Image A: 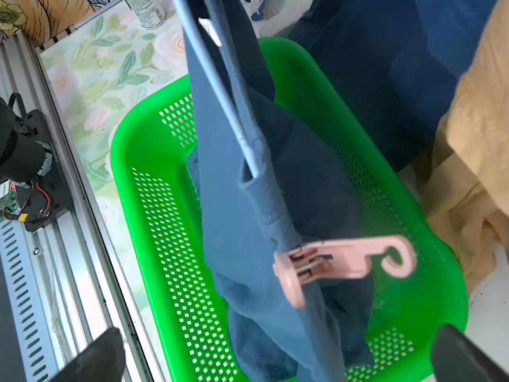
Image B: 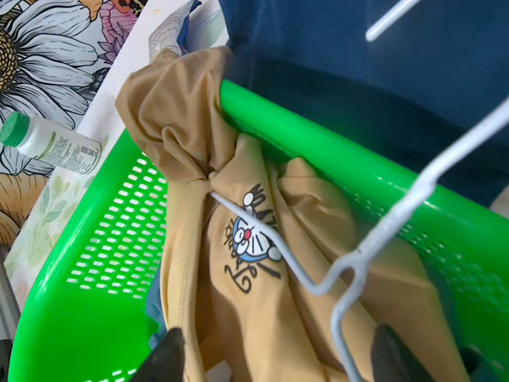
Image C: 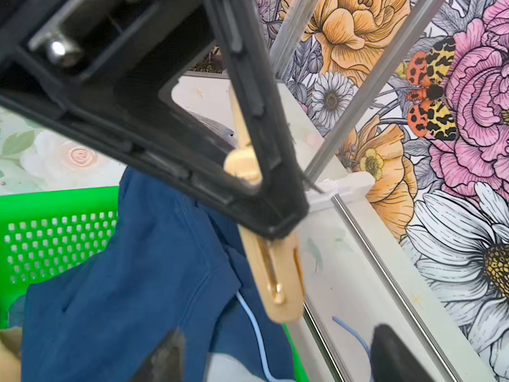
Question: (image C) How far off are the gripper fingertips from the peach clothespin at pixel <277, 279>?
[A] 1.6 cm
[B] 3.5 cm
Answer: [A] 1.6 cm

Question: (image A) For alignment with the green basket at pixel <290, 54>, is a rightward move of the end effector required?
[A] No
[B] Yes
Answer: [B] Yes

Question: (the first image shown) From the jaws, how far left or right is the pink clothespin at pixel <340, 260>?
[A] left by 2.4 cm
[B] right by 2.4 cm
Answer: [B] right by 2.4 cm

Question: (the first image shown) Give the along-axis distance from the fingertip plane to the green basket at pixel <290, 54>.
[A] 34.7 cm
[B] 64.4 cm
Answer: [A] 34.7 cm

